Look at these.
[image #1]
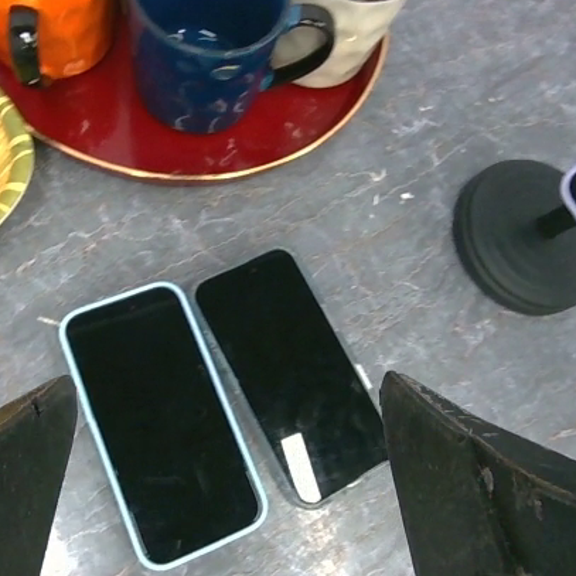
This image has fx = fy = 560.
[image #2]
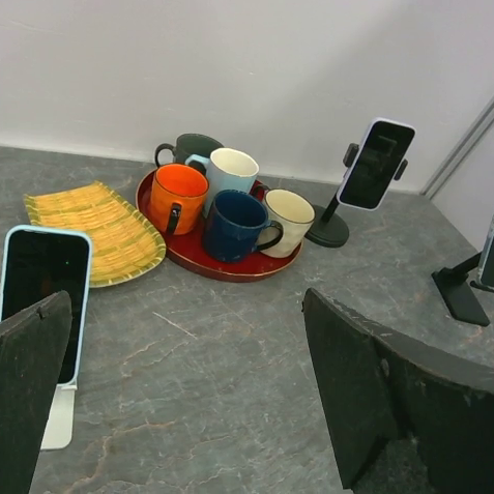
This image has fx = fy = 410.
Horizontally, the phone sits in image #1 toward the left.
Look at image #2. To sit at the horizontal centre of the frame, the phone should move left.
